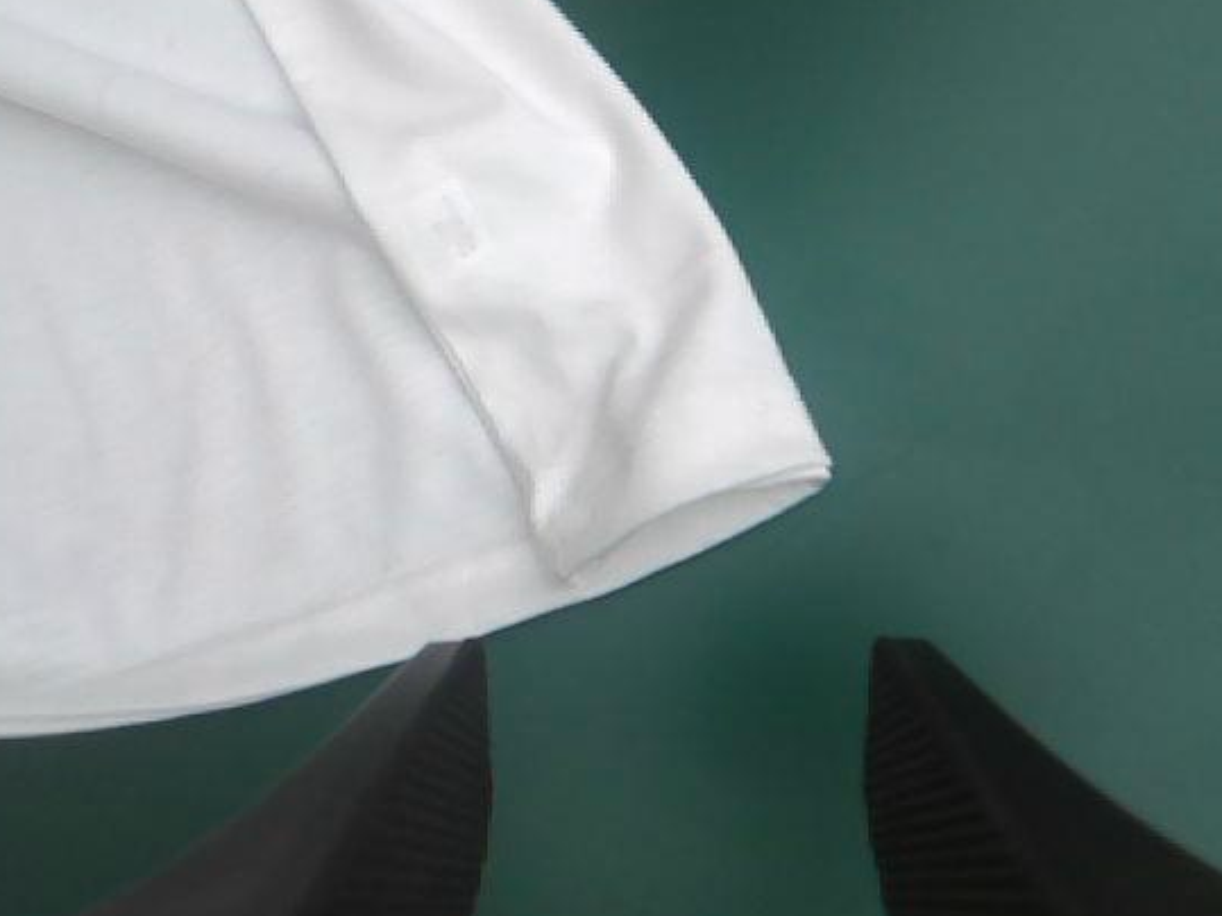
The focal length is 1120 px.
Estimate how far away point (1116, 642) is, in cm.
24.9
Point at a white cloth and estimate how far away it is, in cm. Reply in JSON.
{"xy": [354, 348], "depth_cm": 28.4}
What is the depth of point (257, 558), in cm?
27.6
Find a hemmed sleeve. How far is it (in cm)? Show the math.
Location: (547, 234)
Edge pixels: (397, 275), (659, 134)
Size in pixels = √((659 - 397)² + (275 - 134)²) = 298 px
True size ≈ 7.5 cm
Depth = focal length × true size / size in pixels = 1120 × 7.5 / 298 = 28.2 cm
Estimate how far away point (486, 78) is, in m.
0.292
